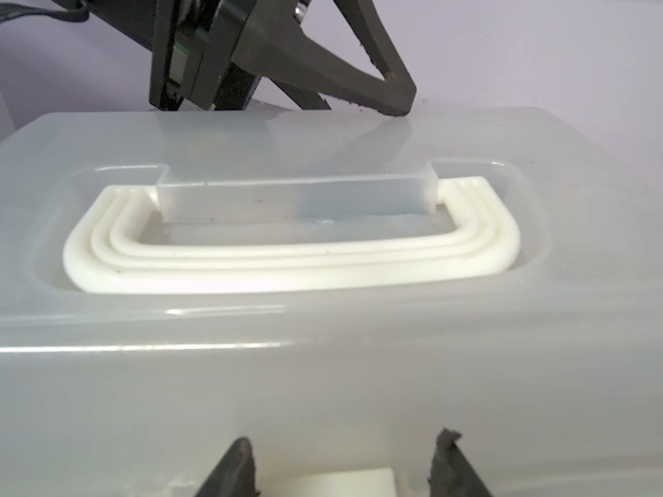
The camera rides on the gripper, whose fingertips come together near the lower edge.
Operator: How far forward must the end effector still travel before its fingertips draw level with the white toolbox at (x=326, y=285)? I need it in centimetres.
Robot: 2.0 cm.
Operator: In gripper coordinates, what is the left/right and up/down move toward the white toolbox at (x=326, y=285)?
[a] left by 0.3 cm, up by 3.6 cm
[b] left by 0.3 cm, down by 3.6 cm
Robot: a
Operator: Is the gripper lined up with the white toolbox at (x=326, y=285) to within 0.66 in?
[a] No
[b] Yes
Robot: a
